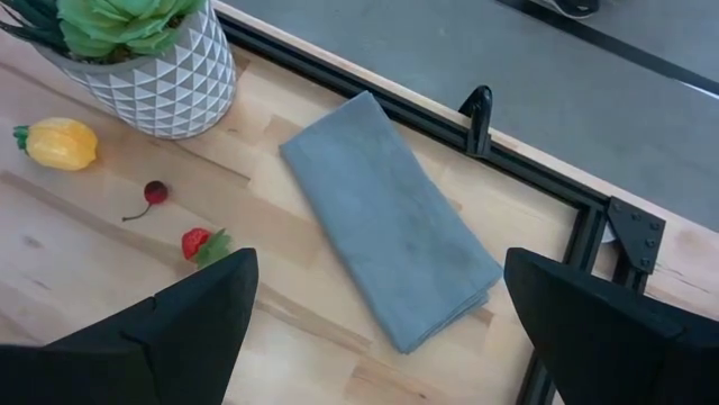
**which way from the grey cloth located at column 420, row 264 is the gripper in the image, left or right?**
left

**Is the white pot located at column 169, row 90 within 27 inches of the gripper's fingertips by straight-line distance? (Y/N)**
Y

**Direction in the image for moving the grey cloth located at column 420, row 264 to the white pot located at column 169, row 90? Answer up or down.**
up

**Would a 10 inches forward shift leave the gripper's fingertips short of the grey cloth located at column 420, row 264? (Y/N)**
N

